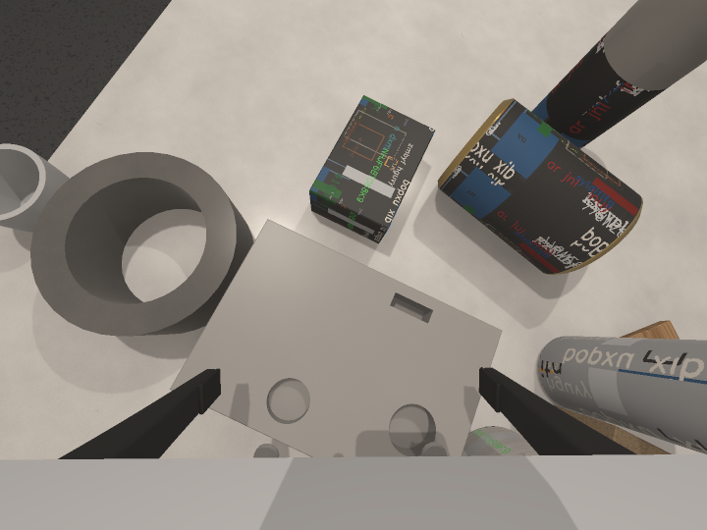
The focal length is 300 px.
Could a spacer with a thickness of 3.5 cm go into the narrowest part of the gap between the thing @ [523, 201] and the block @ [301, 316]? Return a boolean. True
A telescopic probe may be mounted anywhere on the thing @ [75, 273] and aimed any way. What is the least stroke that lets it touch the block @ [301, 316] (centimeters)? 1.1
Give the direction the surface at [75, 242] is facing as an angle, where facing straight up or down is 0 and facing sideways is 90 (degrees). 90
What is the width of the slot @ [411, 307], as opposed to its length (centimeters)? 0.8
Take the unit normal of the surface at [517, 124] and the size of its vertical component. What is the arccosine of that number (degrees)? 0
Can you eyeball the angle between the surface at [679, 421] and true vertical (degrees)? 0
